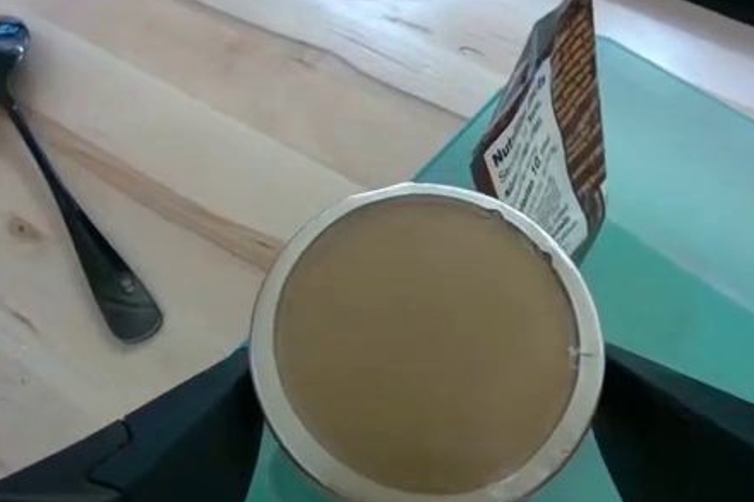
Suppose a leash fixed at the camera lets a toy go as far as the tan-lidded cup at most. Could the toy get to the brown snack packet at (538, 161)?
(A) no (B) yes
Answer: A
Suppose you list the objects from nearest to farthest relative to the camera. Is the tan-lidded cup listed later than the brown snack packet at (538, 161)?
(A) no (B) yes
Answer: A
